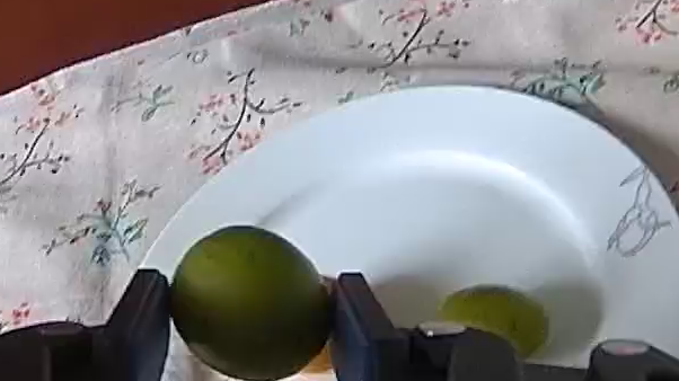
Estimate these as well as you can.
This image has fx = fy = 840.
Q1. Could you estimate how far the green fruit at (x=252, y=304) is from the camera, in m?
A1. Approximately 0.136 m.

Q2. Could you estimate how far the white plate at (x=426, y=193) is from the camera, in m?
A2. Approximately 0.315 m.

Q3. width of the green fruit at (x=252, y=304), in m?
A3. Approximately 0.028 m.

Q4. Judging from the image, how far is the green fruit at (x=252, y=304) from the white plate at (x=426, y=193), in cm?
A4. Approximately 19.1 cm.

